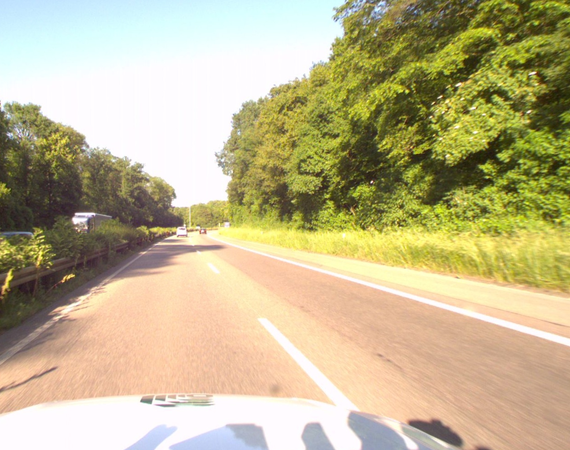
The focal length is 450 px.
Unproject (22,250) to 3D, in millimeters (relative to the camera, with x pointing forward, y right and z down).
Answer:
(8873, -5844, 568)

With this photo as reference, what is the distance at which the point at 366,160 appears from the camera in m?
28.9

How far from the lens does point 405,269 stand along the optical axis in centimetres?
1663

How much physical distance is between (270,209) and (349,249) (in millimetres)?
36126

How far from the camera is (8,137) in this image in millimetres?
47309

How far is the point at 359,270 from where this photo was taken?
53.1 feet

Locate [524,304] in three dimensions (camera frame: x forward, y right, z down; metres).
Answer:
(9.72, 4.23, 1.46)

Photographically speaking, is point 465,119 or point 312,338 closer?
point 312,338

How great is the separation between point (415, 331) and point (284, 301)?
9.64ft

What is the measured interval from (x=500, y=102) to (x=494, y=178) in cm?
290

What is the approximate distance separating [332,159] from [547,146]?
14.5 meters

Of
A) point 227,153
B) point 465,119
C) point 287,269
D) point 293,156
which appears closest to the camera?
point 287,269

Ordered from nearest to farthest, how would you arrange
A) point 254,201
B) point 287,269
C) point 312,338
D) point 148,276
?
1. point 312,338
2. point 148,276
3. point 287,269
4. point 254,201

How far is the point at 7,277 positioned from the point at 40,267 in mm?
1603

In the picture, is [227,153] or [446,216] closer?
[446,216]

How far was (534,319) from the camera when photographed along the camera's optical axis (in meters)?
8.29

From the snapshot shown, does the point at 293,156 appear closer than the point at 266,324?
No

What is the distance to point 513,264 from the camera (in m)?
12.6

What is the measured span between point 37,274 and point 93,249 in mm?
5701

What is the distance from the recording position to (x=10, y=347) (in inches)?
199

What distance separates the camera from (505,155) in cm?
1897

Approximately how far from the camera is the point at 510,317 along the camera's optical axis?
8.34m

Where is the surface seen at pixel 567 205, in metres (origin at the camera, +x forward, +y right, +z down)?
(16.28, 8.18, -0.59)
